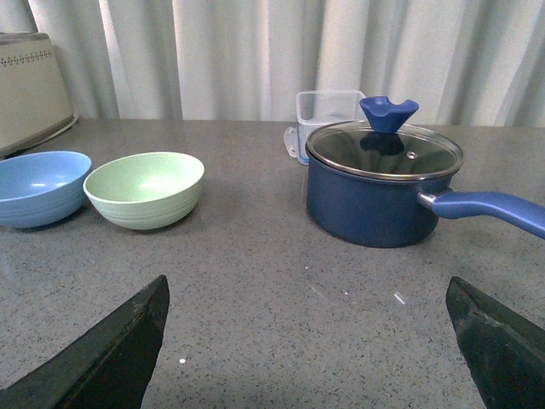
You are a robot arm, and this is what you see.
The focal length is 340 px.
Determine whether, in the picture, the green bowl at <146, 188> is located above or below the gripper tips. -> above
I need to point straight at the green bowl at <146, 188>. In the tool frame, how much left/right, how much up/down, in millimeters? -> left: 180; down: 136
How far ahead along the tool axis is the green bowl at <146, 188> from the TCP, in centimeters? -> 33.2
